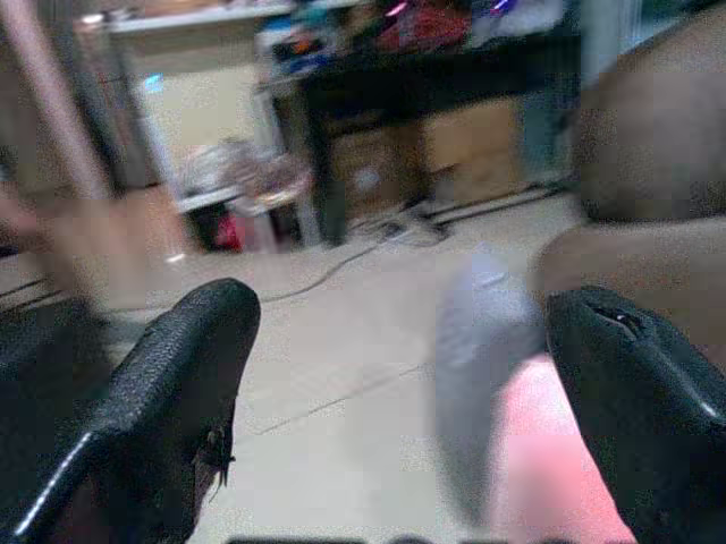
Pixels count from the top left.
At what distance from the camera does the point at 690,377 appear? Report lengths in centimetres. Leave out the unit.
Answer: 6.4
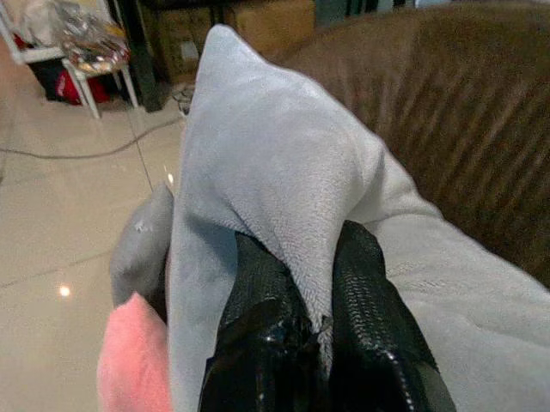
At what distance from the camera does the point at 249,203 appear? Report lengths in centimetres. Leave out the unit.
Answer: 8.3
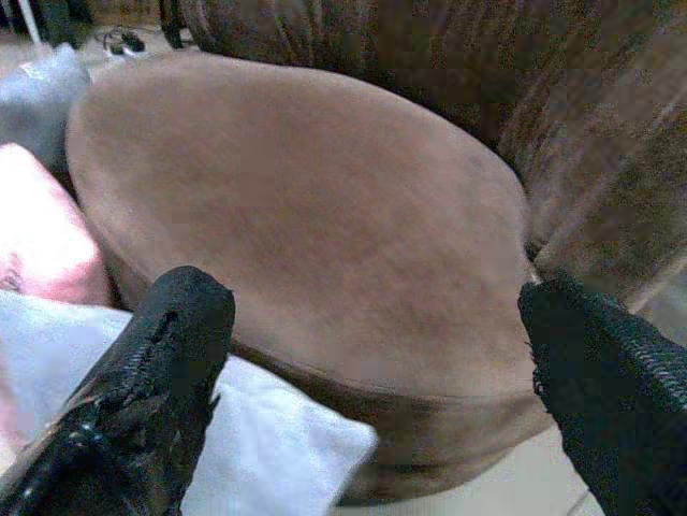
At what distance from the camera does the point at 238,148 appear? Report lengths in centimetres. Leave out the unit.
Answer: 45.5
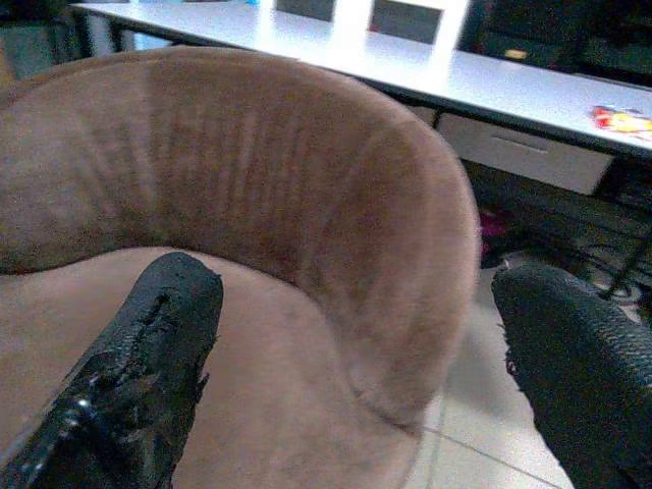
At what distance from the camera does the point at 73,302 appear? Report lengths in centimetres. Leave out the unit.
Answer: 64.9
